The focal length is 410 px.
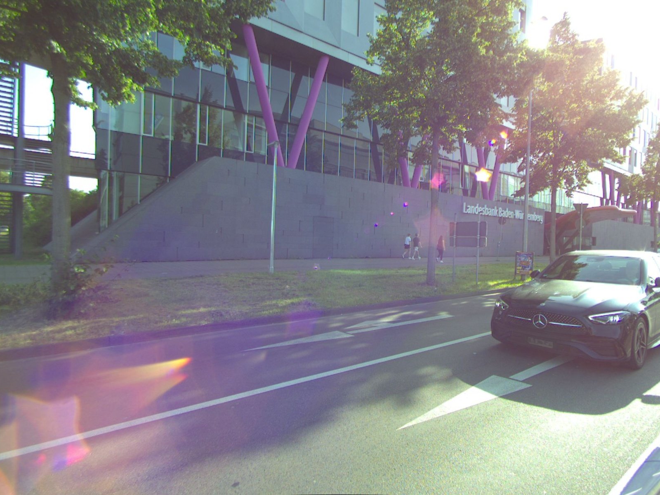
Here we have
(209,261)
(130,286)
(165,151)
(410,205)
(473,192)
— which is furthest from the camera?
(473,192)

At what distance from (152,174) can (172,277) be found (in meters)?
9.82

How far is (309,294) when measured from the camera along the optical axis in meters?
10.6

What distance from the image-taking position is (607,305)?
495cm

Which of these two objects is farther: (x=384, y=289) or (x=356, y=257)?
(x=356, y=257)

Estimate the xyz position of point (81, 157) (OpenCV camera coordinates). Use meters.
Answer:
(-20.88, -7.31, 35.02)

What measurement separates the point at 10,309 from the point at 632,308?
9759 mm

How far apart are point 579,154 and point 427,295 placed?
13848 mm

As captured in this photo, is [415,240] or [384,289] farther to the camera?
[415,240]

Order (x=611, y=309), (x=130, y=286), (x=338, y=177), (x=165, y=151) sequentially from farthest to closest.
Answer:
(x=338, y=177) > (x=165, y=151) > (x=130, y=286) > (x=611, y=309)

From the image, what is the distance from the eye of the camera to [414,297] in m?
10.4

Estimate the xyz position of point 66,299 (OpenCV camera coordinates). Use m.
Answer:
(-4.45, 0.85, 7.05)

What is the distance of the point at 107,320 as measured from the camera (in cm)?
714

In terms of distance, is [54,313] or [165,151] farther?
[165,151]

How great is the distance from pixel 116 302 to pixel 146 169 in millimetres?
13202

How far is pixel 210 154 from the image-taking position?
22.2 m

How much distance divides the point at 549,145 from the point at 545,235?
82.2 ft

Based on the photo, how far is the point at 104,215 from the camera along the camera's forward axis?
19.5 m

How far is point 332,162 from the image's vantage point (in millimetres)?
26946

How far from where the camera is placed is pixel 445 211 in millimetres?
31769

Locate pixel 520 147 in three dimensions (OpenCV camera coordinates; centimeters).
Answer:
(942, -474, 1987)

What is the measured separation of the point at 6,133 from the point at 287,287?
21060 millimetres

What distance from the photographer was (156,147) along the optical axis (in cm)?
2055
